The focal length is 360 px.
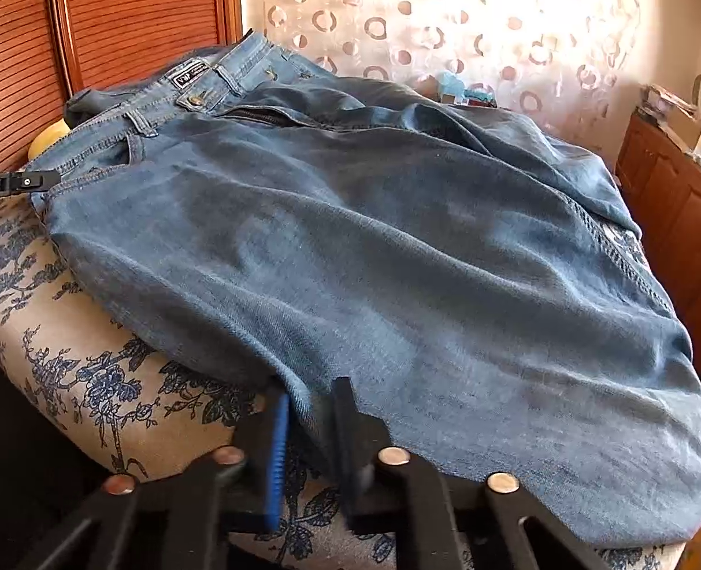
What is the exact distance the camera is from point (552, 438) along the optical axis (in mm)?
109

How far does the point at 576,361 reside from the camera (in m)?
0.132

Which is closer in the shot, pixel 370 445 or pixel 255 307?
pixel 370 445

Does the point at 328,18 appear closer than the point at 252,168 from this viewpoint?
No

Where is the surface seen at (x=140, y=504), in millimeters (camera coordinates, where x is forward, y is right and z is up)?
(54, -41, -45)

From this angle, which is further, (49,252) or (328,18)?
(328,18)

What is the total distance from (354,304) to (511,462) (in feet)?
0.280

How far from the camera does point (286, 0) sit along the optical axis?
1680 mm

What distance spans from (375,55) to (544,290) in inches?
83.72

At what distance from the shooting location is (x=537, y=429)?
11.2 centimetres

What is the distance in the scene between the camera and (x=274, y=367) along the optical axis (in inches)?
4.38

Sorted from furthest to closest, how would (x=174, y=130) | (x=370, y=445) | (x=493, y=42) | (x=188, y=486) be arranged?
(x=493, y=42) → (x=174, y=130) → (x=370, y=445) → (x=188, y=486)

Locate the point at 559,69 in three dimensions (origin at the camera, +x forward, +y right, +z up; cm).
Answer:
(146.9, 118.0, 117.2)

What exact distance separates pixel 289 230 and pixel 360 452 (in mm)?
118

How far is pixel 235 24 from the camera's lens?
1.137 m

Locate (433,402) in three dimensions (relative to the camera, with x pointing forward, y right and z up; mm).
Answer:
(119, 30, -40)

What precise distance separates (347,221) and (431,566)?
147 mm

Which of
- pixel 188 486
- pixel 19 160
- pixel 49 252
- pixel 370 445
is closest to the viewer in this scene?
pixel 188 486

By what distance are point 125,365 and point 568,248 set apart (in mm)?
226

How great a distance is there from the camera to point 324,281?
0.501 feet

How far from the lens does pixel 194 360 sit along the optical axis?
0.400ft

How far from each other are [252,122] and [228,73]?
0.442 ft

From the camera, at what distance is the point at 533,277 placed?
155 mm
